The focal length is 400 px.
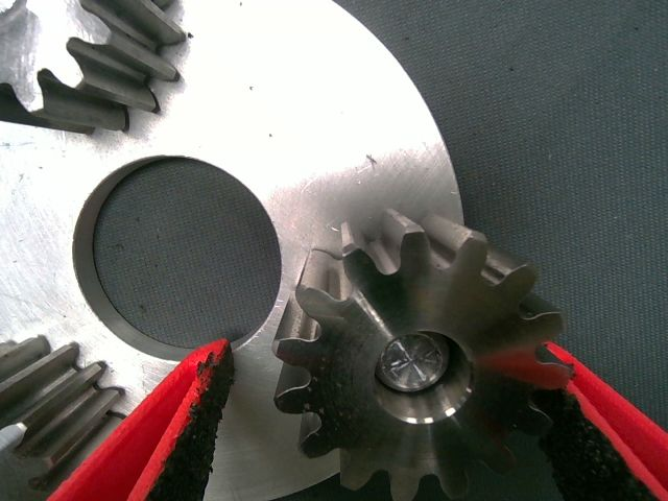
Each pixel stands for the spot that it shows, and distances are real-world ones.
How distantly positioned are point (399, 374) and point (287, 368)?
2.2cm

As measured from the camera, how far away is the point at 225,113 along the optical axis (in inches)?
3.51

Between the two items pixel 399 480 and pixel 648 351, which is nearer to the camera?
pixel 399 480

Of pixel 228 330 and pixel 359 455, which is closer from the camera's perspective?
pixel 359 455

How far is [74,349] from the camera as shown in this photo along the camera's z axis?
0.098 metres

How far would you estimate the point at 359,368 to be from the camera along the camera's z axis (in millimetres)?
69

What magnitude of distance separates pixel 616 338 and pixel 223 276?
0.345ft

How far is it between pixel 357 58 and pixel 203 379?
0.077 meters

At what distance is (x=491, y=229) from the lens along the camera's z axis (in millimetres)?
101

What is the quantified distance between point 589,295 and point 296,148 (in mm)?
84

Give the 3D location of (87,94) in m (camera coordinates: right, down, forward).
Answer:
(-0.049, -0.029, 0.076)

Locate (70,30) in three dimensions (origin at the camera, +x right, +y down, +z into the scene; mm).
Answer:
(-45, -36, 66)

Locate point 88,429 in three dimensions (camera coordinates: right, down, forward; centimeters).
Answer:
(-5.7, 4.2, 8.9)

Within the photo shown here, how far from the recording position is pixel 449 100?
0.312 ft

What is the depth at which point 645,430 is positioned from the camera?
0.063 m

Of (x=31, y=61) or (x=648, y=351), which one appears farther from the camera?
(x=648, y=351)

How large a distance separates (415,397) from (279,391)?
0.080 ft

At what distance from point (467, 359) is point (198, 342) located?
0.227 ft

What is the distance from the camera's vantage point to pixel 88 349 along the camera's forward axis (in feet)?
0.323

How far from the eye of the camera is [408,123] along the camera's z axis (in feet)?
0.297

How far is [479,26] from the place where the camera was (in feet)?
0.305
